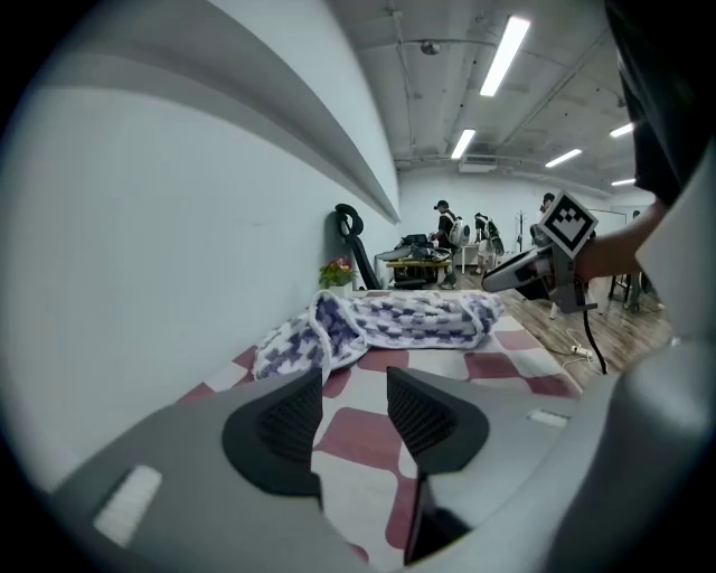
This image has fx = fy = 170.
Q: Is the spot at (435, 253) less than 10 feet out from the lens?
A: Yes.
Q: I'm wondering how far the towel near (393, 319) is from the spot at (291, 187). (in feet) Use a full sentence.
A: A straight line from the spot at (291, 187) to the towel near (393, 319) would be 1.9 feet long.
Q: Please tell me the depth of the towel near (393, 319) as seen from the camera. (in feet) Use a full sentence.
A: The distance between the camera and the towel near (393, 319) comes out to 1.1 feet.
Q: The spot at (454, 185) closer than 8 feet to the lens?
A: No.
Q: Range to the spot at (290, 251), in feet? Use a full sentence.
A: The spot at (290, 251) is at a depth of 1.8 feet.
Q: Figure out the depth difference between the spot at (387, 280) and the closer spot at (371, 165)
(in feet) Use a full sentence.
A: With the spot at (371, 165) set to zero depth, the spot at (387, 280) sits at 4.8 feet.
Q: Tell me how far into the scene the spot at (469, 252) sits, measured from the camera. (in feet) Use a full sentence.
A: The spot at (469, 252) has a depth from the camera of 13.0 feet.
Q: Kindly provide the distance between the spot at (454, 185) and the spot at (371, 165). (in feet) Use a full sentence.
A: distance from the spot at (454, 185) to the spot at (371, 165) is roughly 14.1 feet
